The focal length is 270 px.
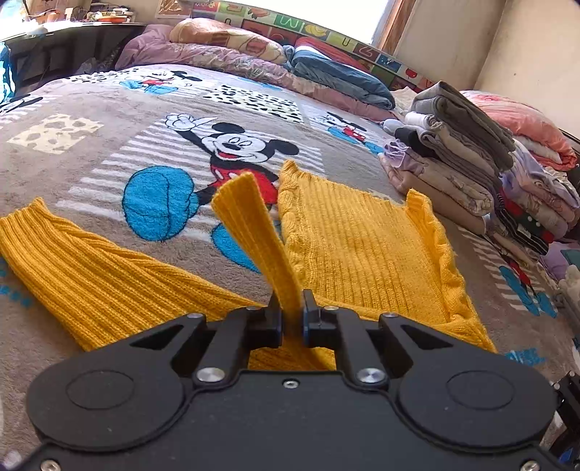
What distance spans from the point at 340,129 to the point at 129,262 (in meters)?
0.715

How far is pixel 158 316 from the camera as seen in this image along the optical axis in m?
0.143

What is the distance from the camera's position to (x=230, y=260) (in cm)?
21.2

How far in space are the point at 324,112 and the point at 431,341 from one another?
95.3cm

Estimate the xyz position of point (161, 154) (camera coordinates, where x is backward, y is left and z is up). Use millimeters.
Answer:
(-312, 169, 103)

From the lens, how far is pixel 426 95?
17.90 inches

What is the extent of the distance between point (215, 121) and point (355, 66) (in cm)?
129.3

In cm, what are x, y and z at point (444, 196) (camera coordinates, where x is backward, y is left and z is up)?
(-47.9, -30.9, 7.3)

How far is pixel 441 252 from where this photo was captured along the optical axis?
0.293 meters

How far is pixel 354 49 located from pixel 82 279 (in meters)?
1.795

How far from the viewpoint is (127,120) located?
0.365 metres

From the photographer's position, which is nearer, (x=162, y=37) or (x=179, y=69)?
(x=179, y=69)

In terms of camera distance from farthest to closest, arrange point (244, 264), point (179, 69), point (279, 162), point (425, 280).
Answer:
point (179, 69) → point (279, 162) → point (425, 280) → point (244, 264)

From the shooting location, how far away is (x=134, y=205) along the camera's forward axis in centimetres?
22.1

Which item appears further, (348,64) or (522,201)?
(348,64)

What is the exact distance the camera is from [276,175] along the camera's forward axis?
14.03 inches

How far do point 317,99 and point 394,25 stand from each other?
0.967 metres

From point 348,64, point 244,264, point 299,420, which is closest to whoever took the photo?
point 299,420

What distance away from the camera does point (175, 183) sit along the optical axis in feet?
0.883

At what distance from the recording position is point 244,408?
4.9cm

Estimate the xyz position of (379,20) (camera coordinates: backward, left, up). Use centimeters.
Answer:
(-135.9, -61.2, 147.7)

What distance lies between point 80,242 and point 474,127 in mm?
629

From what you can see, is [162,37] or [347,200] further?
[162,37]
